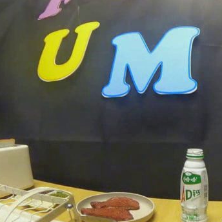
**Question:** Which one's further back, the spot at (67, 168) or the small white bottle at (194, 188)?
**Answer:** The spot at (67, 168).

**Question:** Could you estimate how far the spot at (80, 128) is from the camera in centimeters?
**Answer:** Approximately 80.4 cm.

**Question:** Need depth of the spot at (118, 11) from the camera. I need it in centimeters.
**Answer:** Approximately 87.4 cm.

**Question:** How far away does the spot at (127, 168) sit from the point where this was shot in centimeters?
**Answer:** Approximately 69.9 cm.

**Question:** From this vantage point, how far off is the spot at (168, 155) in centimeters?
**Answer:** Approximately 64.7 cm.

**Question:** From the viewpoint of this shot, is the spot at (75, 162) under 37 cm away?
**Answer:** No.

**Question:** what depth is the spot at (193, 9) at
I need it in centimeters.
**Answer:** Approximately 73.4 cm.

